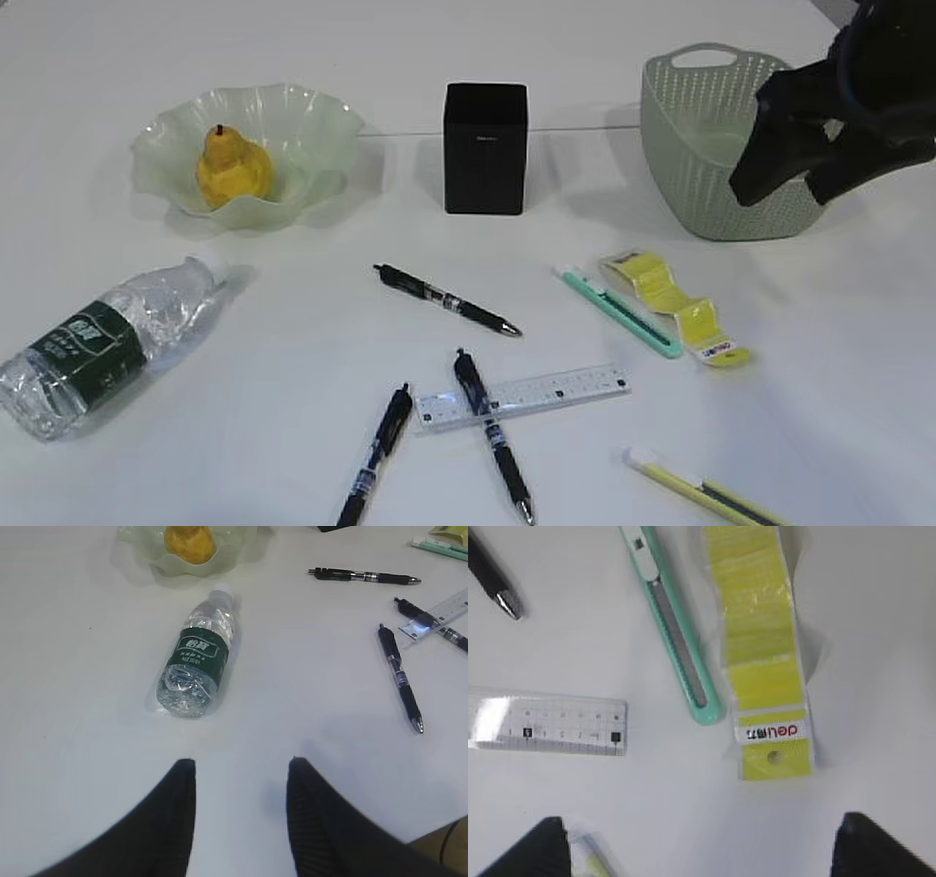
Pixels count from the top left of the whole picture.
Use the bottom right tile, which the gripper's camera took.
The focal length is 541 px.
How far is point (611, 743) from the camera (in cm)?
29.5
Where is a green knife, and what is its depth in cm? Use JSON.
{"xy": [668, 615], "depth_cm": 27.7}
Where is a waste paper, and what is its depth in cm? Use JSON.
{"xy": [758, 627], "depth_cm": 26.8}
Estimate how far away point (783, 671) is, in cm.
26.0
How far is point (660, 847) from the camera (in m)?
0.29
